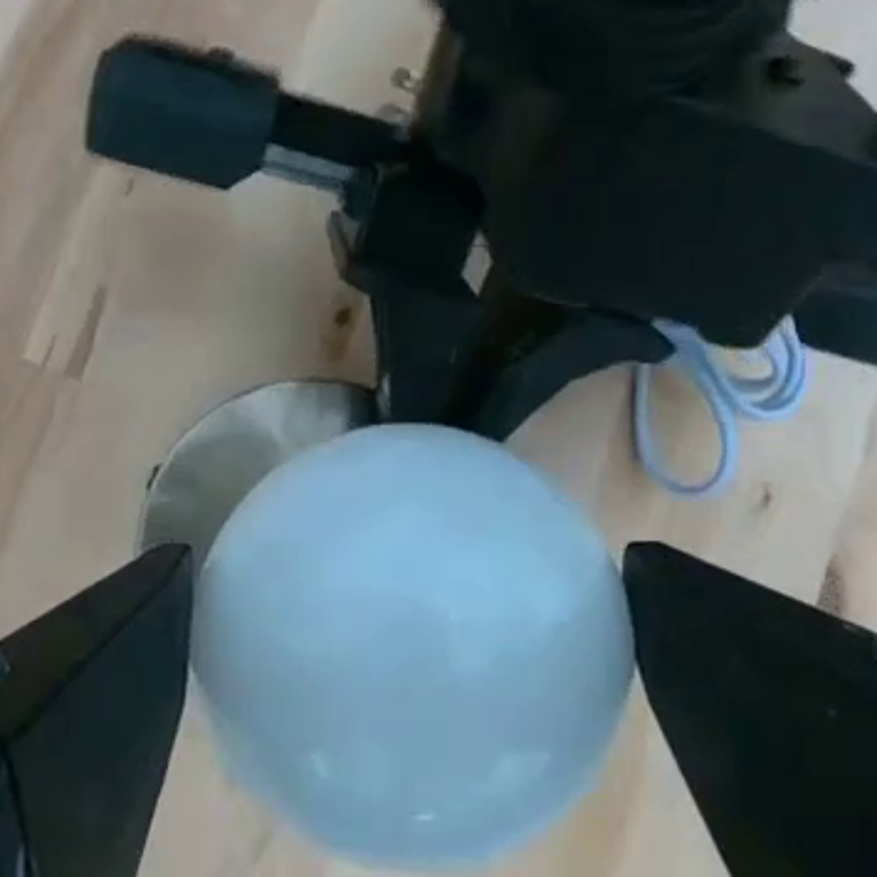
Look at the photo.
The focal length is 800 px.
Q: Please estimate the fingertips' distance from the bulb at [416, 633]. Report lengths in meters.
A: About 0.021 m straight-line.
